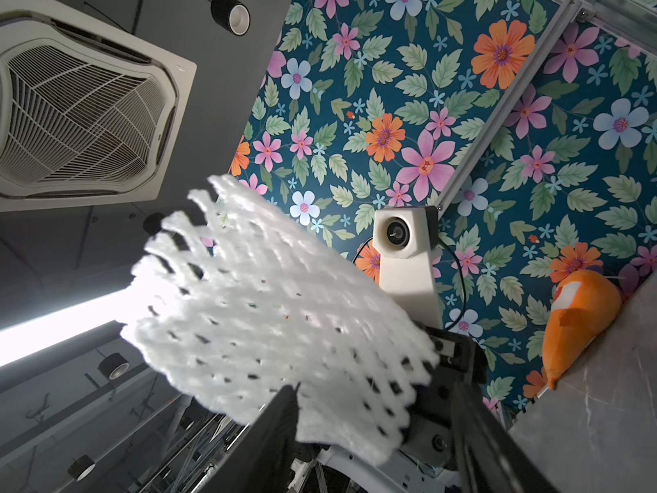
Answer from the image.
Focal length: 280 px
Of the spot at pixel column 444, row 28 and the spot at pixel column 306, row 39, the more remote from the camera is the spot at pixel column 306, row 39.
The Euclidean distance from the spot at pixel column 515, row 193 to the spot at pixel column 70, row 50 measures 170.3 centimeters.
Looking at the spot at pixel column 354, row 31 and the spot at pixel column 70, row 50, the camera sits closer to the spot at pixel column 354, row 31.
